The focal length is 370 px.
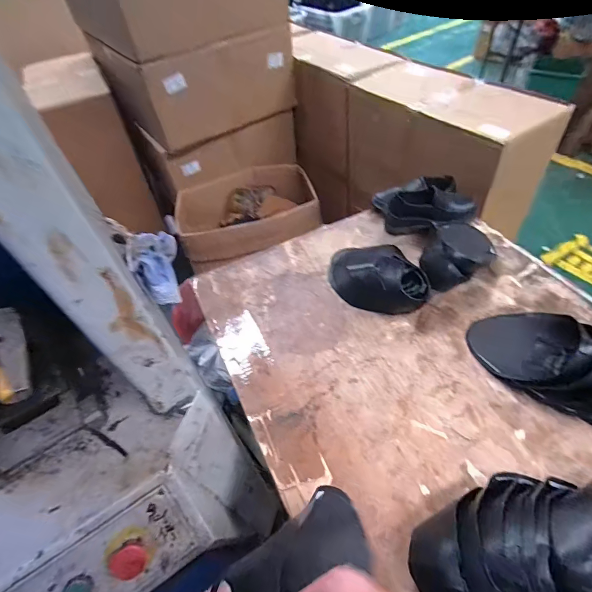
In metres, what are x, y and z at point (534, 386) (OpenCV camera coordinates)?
(0.457, 0.174, 0.706)

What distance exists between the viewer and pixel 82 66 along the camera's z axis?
1668 millimetres

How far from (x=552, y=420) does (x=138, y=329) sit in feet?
2.407

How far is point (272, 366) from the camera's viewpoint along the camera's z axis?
0.817m

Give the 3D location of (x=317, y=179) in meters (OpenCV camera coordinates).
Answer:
(0.098, -0.527, 1.660)

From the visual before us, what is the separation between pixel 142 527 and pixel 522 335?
30.50 inches

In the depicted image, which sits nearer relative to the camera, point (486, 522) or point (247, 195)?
point (486, 522)

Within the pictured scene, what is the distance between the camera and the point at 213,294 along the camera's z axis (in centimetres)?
95.4

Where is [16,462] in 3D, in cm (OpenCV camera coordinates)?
(-40.2, 23.9, 52.9)

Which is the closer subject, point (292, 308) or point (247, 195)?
point (292, 308)

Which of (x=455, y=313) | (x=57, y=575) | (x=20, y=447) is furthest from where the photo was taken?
(x=455, y=313)

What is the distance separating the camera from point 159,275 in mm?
652

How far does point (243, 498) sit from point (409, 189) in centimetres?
94.2

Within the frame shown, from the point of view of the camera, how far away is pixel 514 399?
0.712 m

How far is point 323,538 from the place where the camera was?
1.490 ft

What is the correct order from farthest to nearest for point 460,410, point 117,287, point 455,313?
point 455,313 > point 460,410 > point 117,287

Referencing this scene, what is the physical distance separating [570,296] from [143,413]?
3.065 feet

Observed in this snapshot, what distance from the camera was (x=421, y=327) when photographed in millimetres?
839

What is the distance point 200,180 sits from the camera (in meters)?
1.691

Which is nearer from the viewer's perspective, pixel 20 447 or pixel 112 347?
pixel 112 347

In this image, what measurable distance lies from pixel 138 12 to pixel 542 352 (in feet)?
5.043

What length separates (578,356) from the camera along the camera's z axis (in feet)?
2.162

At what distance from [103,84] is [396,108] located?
1.353m
